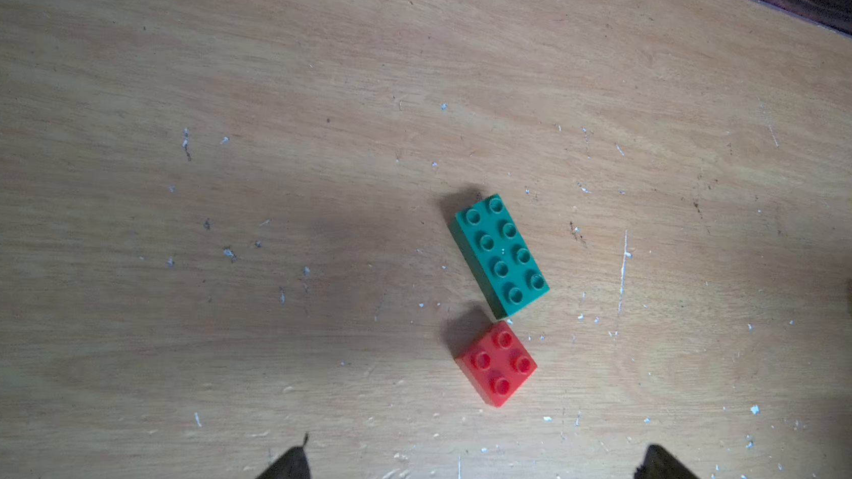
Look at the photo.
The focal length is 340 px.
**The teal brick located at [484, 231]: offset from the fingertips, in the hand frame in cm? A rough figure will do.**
1cm to the right, then 2cm up, then 13cm forward.

